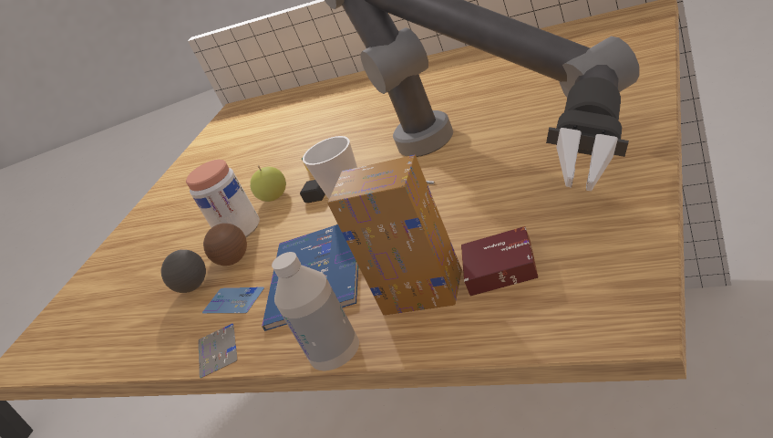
From the camera, how far is the cup at 330,167?
(A) 4.296 m (B) 1.152 m (C) 2.224 m (D) 0.596 m
(B) 1.152 m
how far away is the jar at 221,196 from the camera in this shot
(A) 0.606 m (B) 1.198 m (C) 0.306 m
(B) 1.198 m
Along the viewing direction, how far away is the plug at 312,192?
(A) 1.247 m (B) 2.363 m
(A) 1.247 m
How far off is the ball at 224,244 from whoever took this picture?
(A) 3.067 m (B) 1.877 m (C) 1.149 m (D) 0.703 m
(C) 1.149 m
